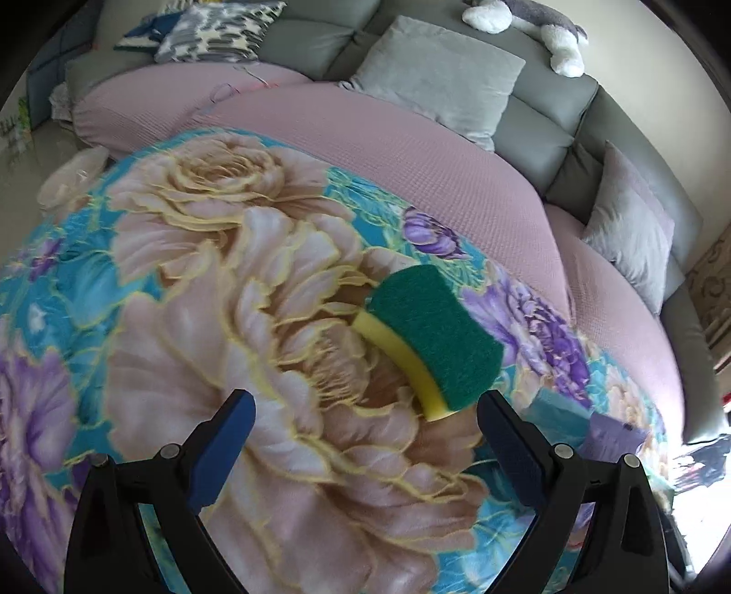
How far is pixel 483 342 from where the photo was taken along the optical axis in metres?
0.178

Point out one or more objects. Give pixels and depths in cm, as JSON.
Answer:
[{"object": "green-and-yellow sponge", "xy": [426, 341], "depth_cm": 16.3}, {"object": "flowered cloth", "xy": [192, 293], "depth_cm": 15.2}]

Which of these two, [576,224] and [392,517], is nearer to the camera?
[392,517]

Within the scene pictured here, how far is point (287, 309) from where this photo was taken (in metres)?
0.173

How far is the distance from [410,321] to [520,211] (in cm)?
38.6

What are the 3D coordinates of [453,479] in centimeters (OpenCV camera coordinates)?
(5.6, 10.4, 14.9)

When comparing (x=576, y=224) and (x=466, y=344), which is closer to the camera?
(x=466, y=344)

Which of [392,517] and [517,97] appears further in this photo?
[517,97]

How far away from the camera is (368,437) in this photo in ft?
0.492

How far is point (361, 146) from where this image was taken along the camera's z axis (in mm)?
344

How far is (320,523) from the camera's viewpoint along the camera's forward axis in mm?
118

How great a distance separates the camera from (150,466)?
53mm

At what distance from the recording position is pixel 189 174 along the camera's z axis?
0.665 ft

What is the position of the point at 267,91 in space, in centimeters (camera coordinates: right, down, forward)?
(-19.1, -43.7, 39.6)

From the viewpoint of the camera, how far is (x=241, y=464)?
122 mm

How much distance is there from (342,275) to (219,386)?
0.372 feet

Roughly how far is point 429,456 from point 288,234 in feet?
0.604

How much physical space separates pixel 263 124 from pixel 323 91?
251 millimetres
